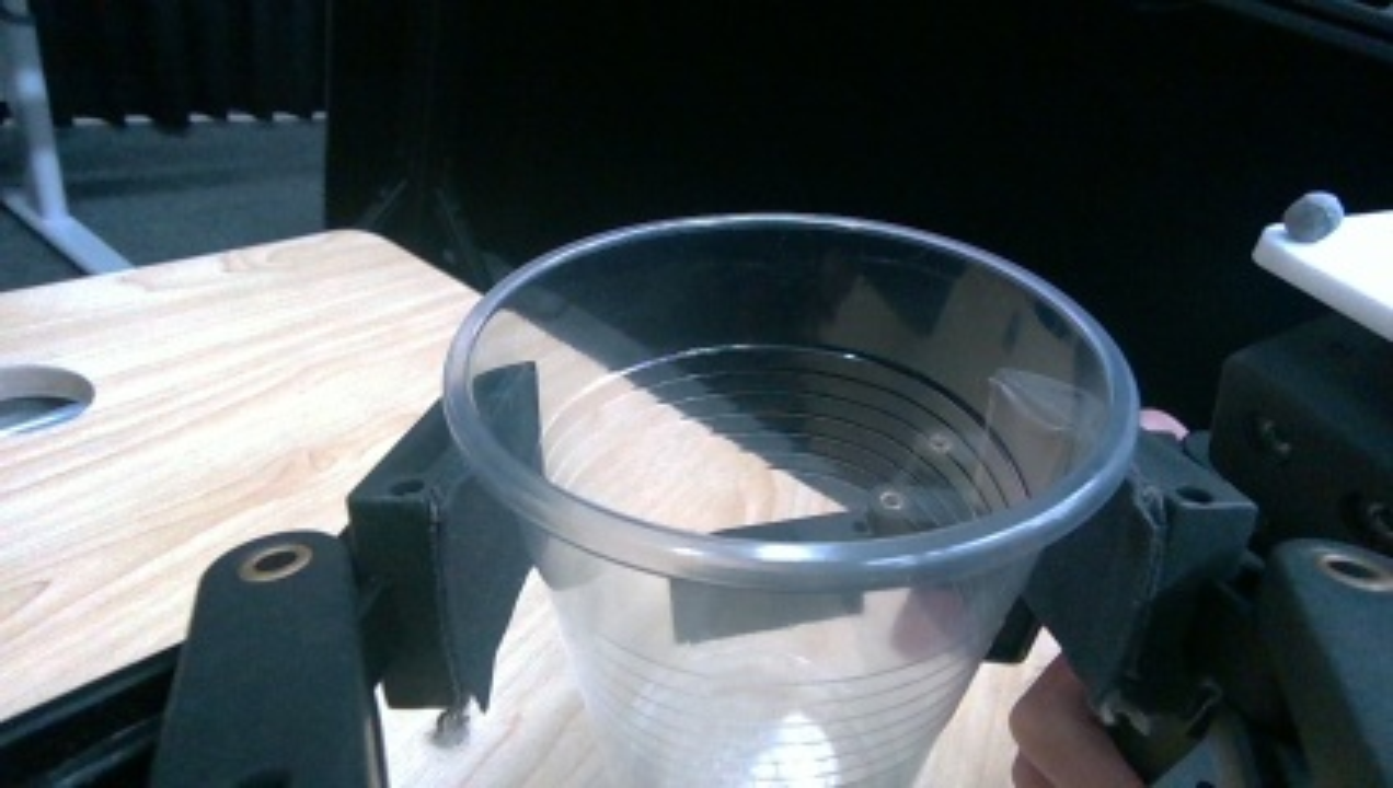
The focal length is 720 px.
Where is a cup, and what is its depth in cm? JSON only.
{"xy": [839, 402], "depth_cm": 13.4}
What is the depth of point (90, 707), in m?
0.060
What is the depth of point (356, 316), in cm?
43.5
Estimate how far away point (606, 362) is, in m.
0.119
